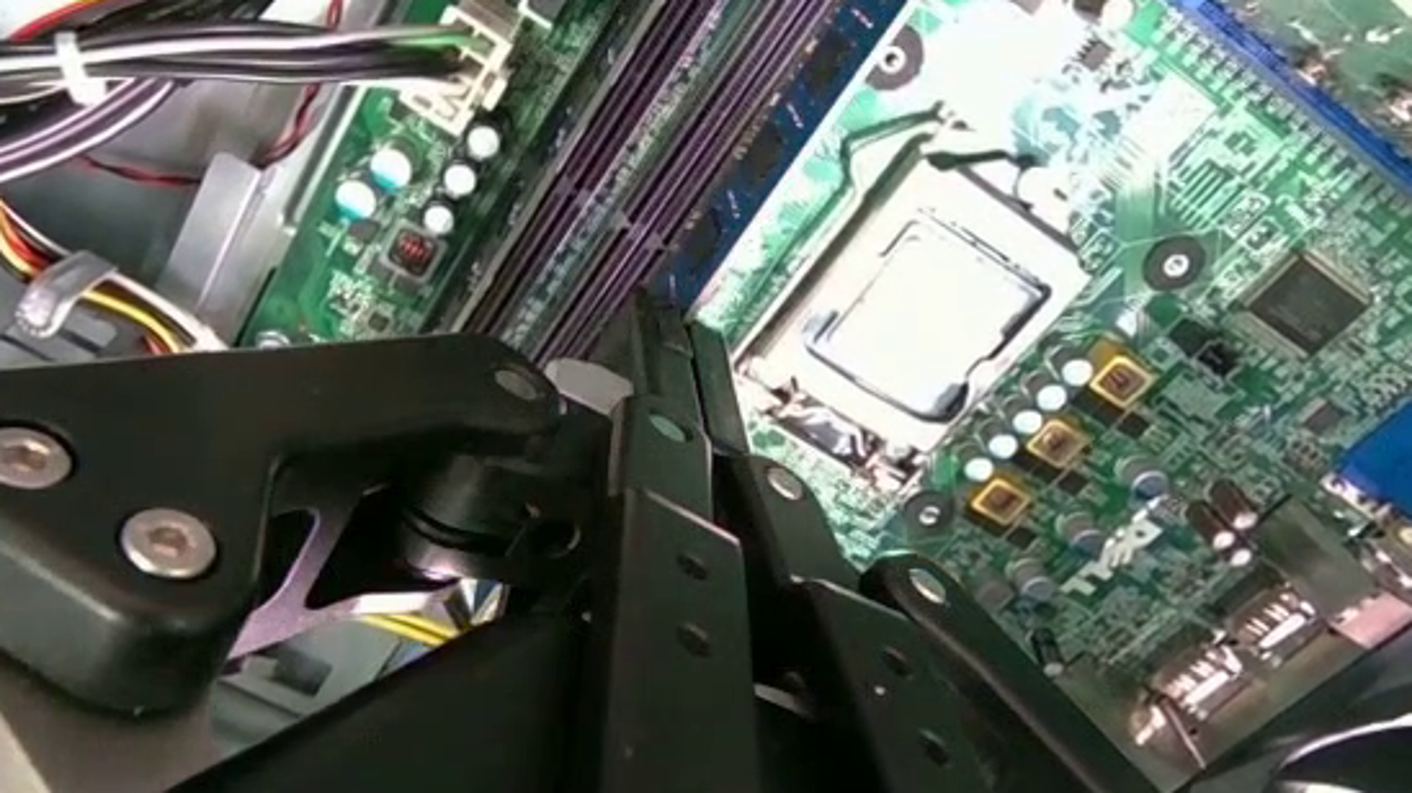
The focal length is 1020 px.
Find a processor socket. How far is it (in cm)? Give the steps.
Location: (939, 281)
Edge pixels: (840, 416), (1001, 193)
Span in pixels = √((1001 - 840)² + (416 - 193)²) = 275 px
True span ≈ 5.6 cm
Distance from the camera = focal length × true span / span in pixels = 1020 × 5.6 / 275 = 20.8 cm
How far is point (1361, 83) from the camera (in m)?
0.153
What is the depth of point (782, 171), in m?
0.198
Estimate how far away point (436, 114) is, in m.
0.173
